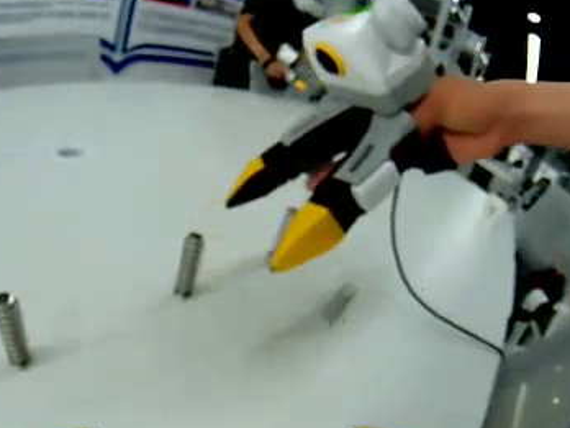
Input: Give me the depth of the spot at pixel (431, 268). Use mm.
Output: ~489 millimeters
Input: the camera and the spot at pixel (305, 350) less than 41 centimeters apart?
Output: Yes
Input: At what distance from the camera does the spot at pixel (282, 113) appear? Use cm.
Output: ~116.2 centimeters
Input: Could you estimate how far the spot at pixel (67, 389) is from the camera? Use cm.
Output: ~15.8 centimeters
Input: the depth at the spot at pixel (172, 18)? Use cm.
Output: ~208.0 centimeters
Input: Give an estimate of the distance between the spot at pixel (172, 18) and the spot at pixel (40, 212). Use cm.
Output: ~230.7 centimeters
